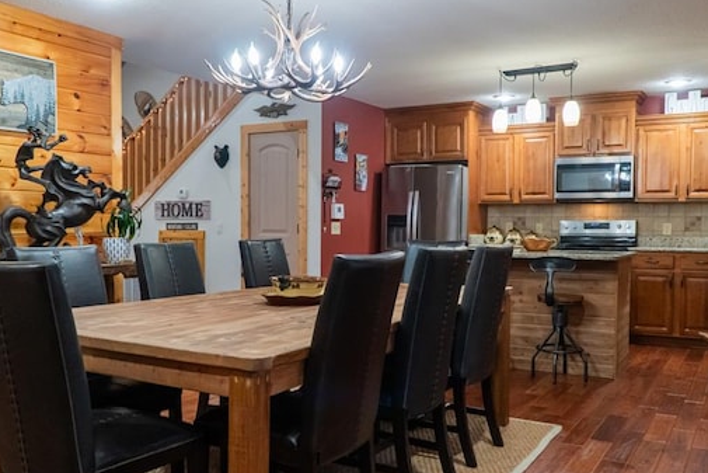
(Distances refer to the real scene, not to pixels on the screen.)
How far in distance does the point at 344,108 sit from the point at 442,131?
3.83 feet

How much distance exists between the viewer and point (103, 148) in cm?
436

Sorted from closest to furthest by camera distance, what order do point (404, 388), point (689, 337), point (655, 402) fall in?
point (404, 388), point (655, 402), point (689, 337)

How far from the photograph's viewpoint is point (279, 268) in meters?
4.11

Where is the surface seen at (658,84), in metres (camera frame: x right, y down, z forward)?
(2.70, -1.35, 6.20)

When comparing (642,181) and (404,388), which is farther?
(642,181)

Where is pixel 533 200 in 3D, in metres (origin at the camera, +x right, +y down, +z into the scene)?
(1.84, -0.37, 7.09)

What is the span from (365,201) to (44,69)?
3709mm

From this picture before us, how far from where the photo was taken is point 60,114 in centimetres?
408

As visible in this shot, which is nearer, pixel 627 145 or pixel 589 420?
pixel 589 420

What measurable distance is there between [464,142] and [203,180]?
269cm

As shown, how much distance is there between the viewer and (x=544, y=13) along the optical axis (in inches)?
159

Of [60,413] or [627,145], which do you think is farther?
[627,145]

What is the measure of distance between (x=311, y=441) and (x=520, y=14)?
3.00 metres

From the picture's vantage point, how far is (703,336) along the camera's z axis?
9.68 ft

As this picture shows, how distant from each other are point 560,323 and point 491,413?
5.46 ft

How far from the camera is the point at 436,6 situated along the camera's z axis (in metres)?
3.90

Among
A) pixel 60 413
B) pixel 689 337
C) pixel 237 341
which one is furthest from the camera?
pixel 689 337

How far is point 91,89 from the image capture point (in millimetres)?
4278

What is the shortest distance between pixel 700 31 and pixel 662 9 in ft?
2.18

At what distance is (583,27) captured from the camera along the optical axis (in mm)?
4326

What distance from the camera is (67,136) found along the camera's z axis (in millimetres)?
4103

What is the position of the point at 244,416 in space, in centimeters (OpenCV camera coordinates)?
(-30, 48, 184)
